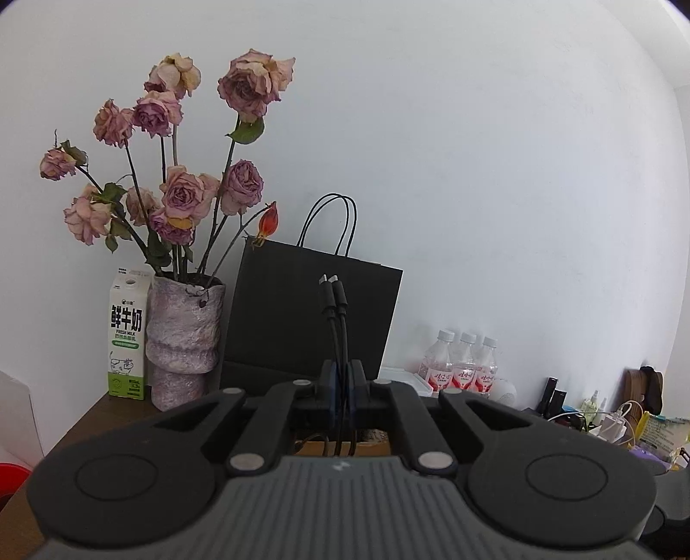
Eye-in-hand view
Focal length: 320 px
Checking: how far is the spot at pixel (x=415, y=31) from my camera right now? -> 56.3 cm.
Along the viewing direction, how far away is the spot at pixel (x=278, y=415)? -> 7.9 cm.
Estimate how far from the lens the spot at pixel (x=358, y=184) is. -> 59.1 cm.
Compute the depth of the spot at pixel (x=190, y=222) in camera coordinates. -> 36.8 cm.
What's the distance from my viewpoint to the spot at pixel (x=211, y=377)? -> 52.3 cm.
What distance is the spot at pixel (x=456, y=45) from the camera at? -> 58.3 cm.
